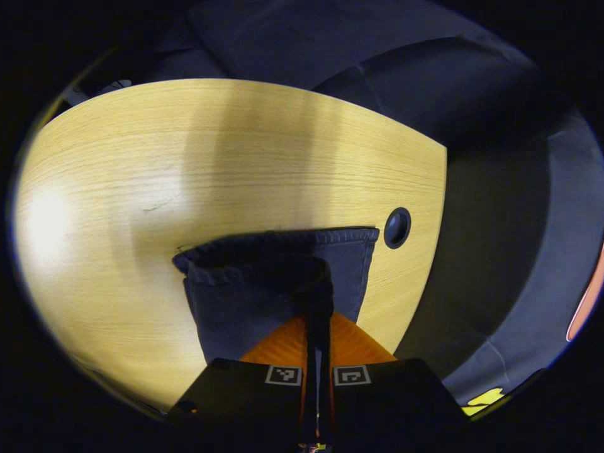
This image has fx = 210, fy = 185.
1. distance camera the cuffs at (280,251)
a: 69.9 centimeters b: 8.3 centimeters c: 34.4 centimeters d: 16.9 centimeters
d
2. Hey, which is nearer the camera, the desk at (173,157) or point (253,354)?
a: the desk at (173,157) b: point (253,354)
b
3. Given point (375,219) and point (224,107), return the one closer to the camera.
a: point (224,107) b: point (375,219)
a
